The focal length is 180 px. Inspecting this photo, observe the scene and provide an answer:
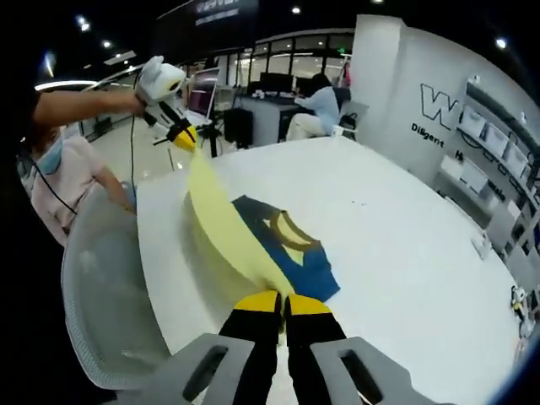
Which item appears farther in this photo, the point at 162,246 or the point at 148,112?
the point at 162,246

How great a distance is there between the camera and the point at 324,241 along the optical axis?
399 millimetres

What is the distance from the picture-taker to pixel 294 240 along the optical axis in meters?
0.392

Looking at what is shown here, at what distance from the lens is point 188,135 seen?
27.7 cm

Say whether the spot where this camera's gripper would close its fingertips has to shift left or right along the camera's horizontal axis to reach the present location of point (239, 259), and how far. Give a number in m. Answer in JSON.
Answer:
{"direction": "left", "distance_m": 0.044}

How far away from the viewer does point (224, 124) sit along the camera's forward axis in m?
2.537

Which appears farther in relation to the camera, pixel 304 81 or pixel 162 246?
pixel 304 81

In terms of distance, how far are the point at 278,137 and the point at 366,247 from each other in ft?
6.802

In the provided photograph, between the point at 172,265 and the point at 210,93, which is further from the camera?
the point at 210,93

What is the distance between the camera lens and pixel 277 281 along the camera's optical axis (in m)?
0.124

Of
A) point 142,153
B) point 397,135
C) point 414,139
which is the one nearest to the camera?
point 414,139

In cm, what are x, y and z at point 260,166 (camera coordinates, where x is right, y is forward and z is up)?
(-7.2, 62.7, 16.0)

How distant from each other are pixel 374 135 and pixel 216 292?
8.560 ft

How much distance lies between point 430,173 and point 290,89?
255.2 centimetres

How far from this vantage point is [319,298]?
0.959 feet

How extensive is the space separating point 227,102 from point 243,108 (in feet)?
9.248

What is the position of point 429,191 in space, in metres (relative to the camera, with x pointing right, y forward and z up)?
(0.786, 0.690, 0.105)

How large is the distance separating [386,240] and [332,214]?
0.554ft

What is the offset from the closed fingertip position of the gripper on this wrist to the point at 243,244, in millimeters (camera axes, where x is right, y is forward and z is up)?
(-41, 14, 28)

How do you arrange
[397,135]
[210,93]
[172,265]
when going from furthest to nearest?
[397,135], [210,93], [172,265]

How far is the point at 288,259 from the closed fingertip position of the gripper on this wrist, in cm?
22.8

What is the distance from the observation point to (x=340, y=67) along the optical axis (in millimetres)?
2451

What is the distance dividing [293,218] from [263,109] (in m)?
2.175

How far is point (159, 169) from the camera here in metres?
1.991

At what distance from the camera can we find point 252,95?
2.281 meters

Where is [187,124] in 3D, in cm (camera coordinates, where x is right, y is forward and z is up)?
(-17.8, 28.0, 16.7)

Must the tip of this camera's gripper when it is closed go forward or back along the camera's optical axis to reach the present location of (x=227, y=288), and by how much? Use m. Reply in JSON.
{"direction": "forward", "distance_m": 0.163}
